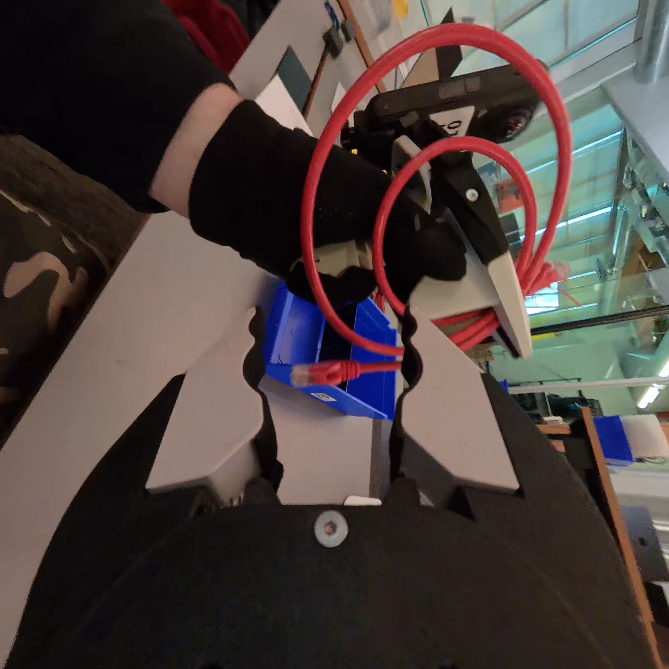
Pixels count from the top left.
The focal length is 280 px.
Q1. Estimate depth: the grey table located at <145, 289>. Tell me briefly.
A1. 317 millimetres, roughly.

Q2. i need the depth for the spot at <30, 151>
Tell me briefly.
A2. Depth: 802 millimetres.

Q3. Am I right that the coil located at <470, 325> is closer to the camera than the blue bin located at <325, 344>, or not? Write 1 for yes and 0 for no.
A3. 1

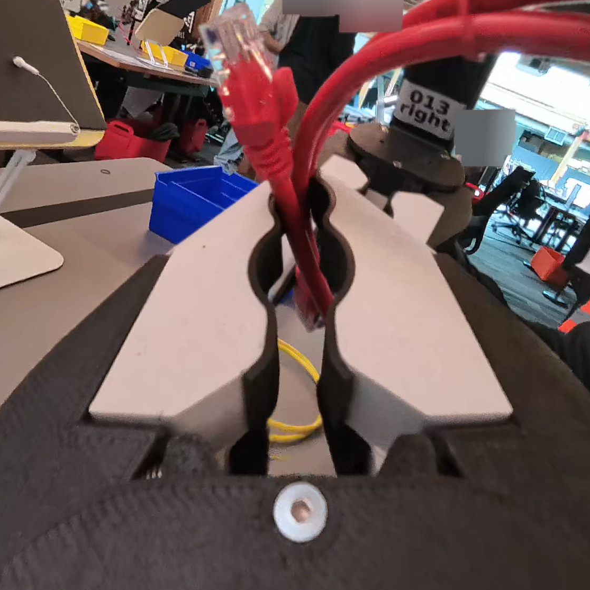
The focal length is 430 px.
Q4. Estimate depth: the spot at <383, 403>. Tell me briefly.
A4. 70 millimetres, roughly.

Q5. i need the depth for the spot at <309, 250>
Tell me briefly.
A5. Depth: 126 millimetres.

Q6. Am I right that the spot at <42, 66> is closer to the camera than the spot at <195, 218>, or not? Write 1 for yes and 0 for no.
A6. 1

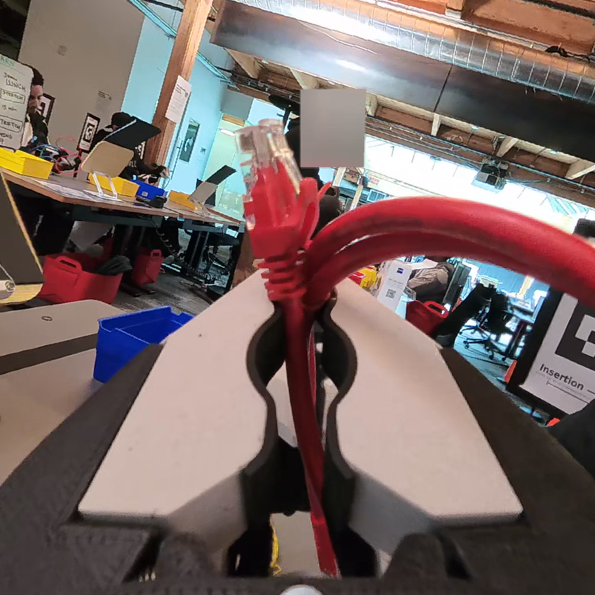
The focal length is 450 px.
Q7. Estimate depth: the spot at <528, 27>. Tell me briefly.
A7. 3820 millimetres, roughly.

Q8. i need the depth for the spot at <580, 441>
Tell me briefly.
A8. Depth: 421 millimetres.

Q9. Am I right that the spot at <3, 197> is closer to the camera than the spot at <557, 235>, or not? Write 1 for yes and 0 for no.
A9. 0

